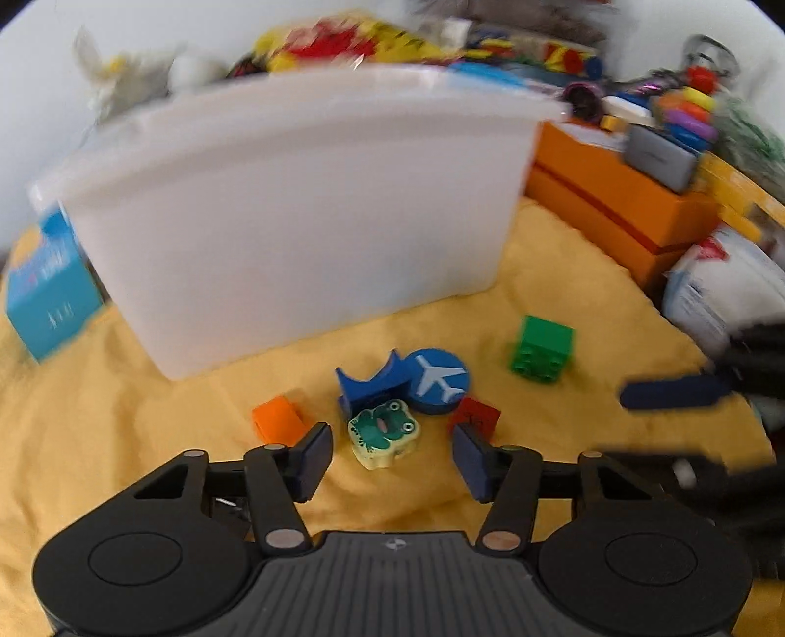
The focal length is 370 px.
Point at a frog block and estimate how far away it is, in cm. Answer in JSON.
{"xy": [385, 432], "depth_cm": 15.9}
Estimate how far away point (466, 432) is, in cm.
12.1
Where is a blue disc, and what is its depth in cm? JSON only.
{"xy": [440, 375], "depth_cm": 18.8}
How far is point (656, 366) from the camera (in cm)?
19.7
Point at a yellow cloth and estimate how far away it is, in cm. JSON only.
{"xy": [91, 419], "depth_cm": 15.4}
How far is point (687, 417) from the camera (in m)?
0.17
